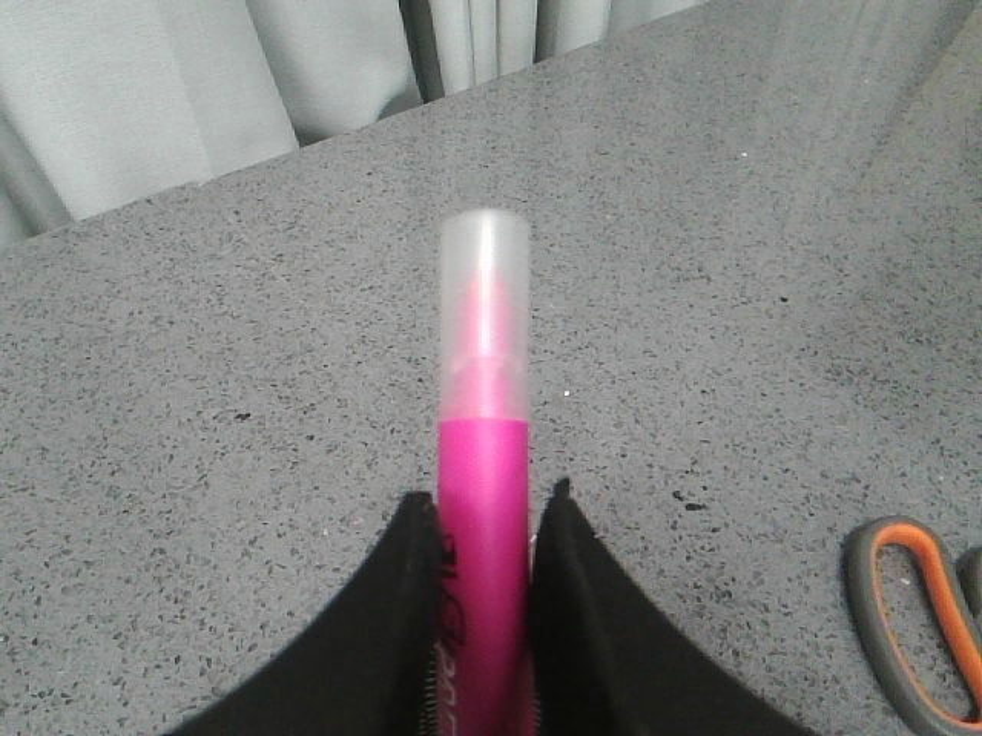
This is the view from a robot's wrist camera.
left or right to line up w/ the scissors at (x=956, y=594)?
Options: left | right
right
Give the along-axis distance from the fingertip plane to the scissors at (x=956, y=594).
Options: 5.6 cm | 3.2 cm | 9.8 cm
9.8 cm
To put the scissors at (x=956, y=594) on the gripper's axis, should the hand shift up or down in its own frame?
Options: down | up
down
